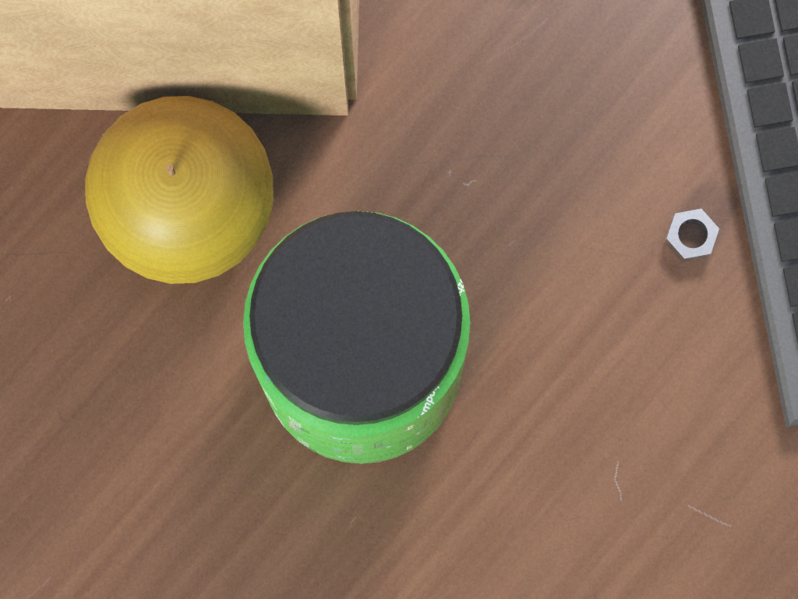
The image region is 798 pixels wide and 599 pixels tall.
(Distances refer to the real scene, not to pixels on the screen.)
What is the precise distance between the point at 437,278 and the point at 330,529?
17.5cm

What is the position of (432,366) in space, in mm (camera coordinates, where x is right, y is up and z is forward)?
(12, -24, 896)

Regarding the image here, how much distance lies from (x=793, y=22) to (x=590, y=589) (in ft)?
0.817

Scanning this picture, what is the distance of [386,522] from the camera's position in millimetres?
1038

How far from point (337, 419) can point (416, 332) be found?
0.136 ft

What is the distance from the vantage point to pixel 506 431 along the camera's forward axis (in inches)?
41.06

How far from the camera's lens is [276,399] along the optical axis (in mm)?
914

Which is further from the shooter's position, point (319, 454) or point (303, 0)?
point (319, 454)

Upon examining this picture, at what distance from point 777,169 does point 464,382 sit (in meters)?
0.156

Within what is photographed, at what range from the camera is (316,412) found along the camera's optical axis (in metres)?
0.895

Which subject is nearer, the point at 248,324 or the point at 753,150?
the point at 248,324

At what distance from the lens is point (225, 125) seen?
3.287 feet

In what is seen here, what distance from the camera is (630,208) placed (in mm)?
1056

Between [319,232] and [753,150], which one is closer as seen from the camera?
[319,232]

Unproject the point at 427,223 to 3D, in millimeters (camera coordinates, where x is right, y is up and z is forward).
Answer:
(12, 32, 1056)

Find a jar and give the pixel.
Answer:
[358, 334]

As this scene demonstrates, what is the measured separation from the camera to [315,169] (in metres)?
1.059

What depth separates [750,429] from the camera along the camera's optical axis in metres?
1.043
